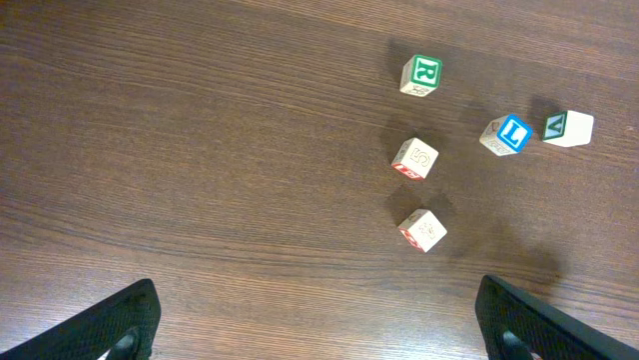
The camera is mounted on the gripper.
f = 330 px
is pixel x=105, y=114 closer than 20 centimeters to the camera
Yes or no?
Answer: no
